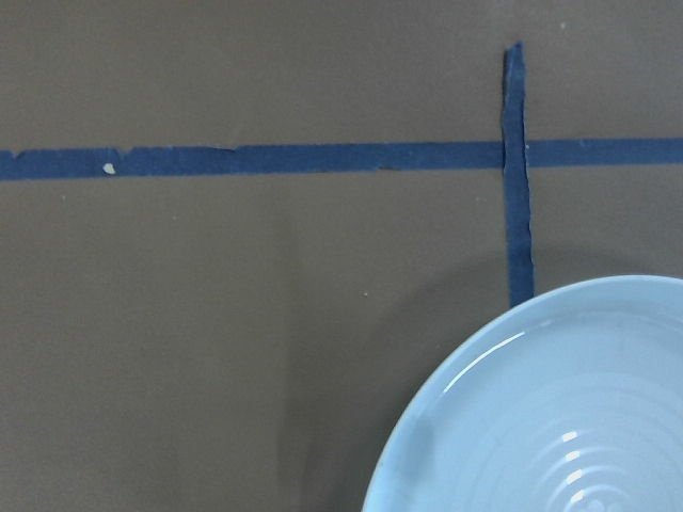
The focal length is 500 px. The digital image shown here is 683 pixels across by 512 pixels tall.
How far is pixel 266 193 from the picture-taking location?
168 mm

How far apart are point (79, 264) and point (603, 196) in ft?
0.607

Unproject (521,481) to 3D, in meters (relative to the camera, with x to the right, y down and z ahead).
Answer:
(0.061, 0.076, 0.170)

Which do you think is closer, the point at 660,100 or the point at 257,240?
the point at 257,240

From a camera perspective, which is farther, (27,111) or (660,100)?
(660,100)

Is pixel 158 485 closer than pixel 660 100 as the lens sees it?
Yes

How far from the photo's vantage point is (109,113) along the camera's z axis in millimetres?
161

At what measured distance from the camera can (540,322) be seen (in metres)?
0.170

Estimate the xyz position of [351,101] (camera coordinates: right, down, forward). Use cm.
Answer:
(0.3, -5.4, 17.2)

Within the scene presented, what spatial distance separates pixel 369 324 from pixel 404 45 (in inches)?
3.90

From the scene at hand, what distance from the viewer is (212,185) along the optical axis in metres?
0.165

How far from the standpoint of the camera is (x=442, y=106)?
176 millimetres

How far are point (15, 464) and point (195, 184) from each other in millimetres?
106

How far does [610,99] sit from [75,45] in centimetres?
18.9

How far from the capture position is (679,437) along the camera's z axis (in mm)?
177

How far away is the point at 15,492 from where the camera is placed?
0.156 meters

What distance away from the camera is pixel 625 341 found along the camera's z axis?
0.175m

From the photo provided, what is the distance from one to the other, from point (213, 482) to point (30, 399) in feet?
0.211

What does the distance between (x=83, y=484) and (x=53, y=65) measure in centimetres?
13.6

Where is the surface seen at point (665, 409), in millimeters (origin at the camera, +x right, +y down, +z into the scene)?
(116, 54, 177)

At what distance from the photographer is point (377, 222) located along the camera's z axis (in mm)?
173
